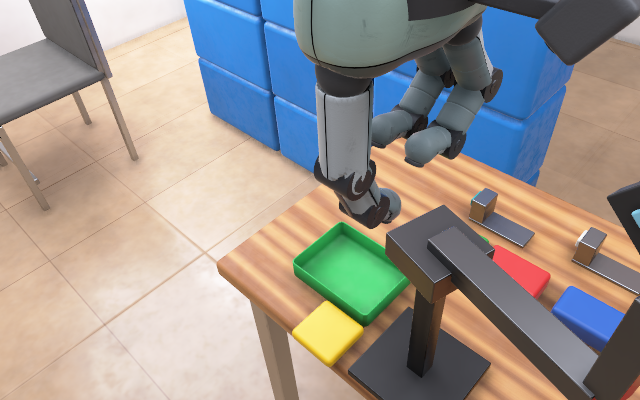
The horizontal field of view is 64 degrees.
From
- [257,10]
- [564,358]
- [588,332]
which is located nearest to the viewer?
[564,358]

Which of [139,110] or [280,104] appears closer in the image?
[280,104]

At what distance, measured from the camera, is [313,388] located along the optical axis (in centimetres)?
161.2

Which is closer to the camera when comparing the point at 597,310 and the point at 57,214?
the point at 597,310

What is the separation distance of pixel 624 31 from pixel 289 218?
296.4 cm

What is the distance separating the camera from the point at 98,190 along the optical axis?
93.10 inches

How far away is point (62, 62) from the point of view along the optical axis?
2.234m

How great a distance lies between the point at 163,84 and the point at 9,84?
3.298ft

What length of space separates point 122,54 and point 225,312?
88.38 inches

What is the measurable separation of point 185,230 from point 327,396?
0.946 m

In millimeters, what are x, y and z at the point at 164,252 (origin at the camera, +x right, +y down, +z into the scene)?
(-631, 213, 2063)

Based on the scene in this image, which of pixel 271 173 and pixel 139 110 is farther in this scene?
pixel 139 110

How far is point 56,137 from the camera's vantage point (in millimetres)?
2695

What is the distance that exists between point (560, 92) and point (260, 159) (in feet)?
4.520

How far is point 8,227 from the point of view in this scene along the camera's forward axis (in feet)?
7.279

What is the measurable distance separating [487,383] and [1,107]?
2032 millimetres

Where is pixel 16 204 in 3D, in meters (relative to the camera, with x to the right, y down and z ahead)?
(-1.388, 0.021, 2.325)

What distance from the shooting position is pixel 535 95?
1.373m

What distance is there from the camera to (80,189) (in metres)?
2.377

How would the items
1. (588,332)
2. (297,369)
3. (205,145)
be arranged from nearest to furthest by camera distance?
(588,332) → (297,369) → (205,145)

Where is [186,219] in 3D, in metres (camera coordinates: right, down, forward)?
(-0.576, 0.084, 2.194)

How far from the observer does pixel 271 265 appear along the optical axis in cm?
98.0

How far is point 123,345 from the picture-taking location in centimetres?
176.2
